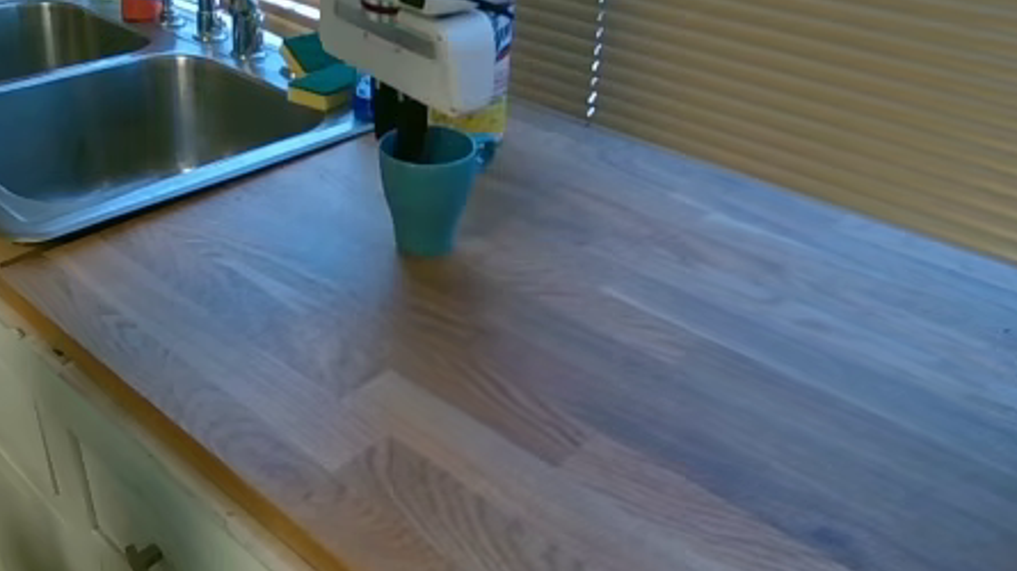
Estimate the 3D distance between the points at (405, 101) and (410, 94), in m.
0.009
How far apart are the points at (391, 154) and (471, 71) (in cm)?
14.9
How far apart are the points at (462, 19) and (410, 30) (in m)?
0.056
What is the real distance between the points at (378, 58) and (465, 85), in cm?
10.6
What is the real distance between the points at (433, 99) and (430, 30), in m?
0.056
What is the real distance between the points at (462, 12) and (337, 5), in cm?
15.4
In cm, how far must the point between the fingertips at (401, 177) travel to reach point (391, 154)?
2.4
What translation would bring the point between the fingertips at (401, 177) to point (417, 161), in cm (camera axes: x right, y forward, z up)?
1.4, -1.7, 1.2
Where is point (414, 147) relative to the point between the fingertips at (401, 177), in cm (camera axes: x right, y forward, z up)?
1.2, -3.0, 2.2
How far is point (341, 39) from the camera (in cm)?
77.7
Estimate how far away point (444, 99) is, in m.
0.683
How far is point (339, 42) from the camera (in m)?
0.781
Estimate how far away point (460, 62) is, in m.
0.655
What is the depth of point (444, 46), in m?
0.652
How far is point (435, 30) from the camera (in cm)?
65.1
